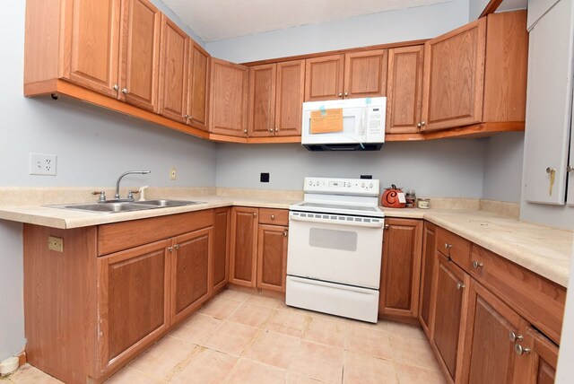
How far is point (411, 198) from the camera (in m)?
2.095
